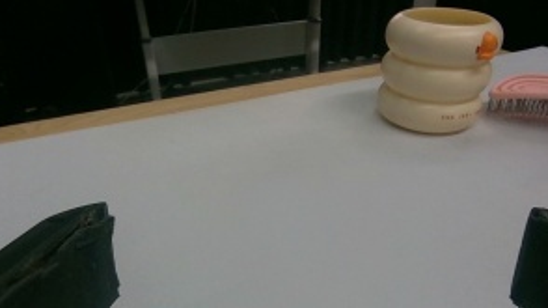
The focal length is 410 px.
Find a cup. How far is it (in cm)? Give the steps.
Pixel: (444, 42)
Endpoints: (383, 61), (490, 78)
Span in pixels = √((490 − 383)² + (78 − 61)²) = 108 px
Real span ≈ 9.7 cm
Distance = focal length × real span / span in pixels = 410 × 9.7 / 108 = 36.8 cm
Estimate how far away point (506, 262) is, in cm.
25.2
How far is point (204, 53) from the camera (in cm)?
172.3
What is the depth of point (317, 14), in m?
1.76
